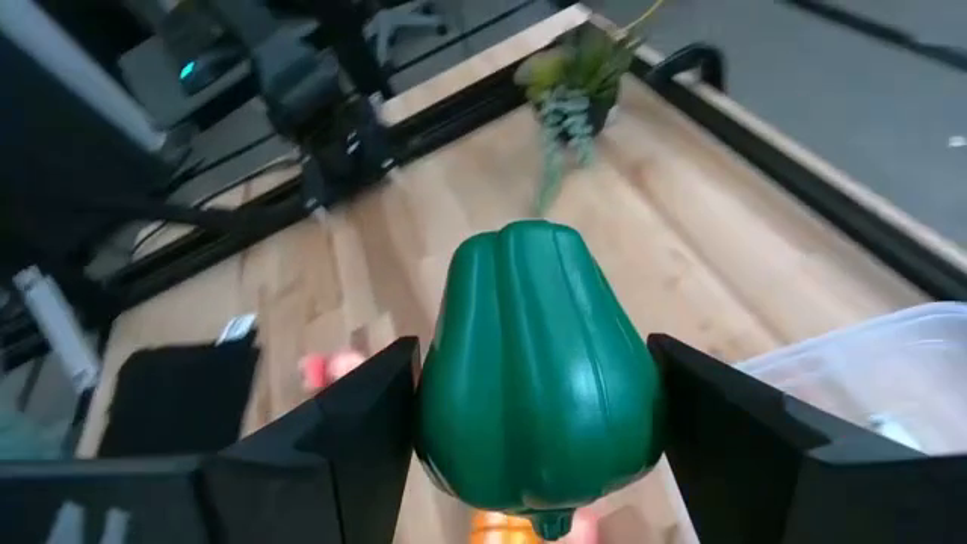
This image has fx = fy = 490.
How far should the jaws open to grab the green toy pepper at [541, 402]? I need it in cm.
4.4
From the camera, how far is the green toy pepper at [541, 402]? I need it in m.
0.080
